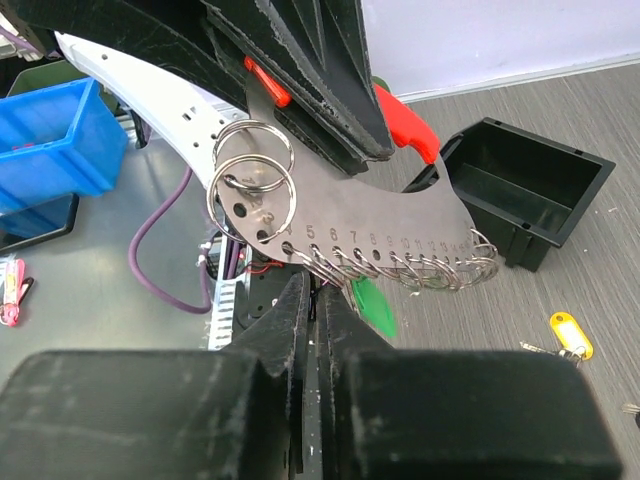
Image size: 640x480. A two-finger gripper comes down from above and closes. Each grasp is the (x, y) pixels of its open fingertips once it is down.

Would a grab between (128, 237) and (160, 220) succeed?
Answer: No

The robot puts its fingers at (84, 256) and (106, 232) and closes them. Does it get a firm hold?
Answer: No

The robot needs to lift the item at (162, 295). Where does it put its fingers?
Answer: [[127, 274], [156, 258]]

